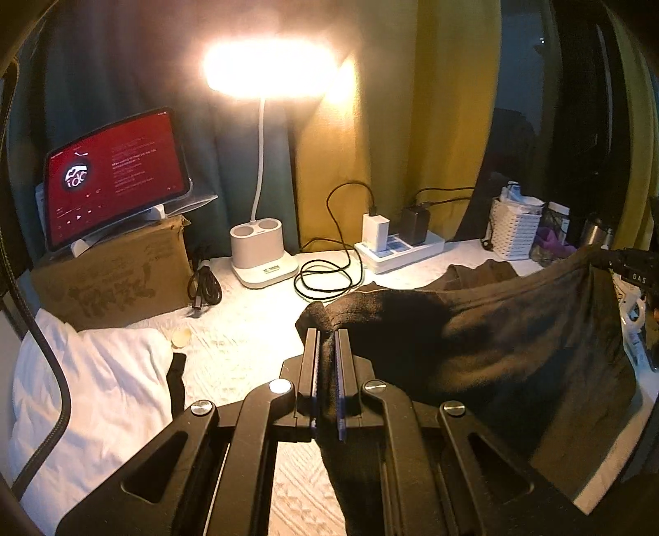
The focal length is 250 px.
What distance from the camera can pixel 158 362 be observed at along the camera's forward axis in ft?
0.71

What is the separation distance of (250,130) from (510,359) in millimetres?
392

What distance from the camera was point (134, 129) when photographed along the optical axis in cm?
25.2

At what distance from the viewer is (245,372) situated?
0.26m

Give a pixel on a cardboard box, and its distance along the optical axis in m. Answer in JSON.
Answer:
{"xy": [111, 276], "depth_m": 0.246}

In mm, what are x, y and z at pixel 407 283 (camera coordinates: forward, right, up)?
(405, 131, -17)

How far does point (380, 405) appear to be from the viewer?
0.223 feet

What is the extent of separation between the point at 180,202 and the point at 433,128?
0.43m

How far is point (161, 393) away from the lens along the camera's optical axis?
0.640 ft

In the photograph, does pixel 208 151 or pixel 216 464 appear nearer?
pixel 216 464

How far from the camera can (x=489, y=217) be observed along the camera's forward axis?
1.618 feet

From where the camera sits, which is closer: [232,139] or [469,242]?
[232,139]

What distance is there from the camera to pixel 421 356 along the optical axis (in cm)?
14.1

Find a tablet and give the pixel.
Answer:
[115,173]

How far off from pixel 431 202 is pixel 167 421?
0.53 meters

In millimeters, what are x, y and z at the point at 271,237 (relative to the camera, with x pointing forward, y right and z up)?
(409, -93, 59)

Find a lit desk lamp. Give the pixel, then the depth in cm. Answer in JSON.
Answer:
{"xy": [257, 249], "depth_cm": 40.1}

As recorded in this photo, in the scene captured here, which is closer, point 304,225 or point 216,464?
point 216,464

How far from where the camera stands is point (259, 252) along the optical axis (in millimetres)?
406

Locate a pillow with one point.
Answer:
[94, 392]

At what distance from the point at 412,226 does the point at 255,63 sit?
1.200ft
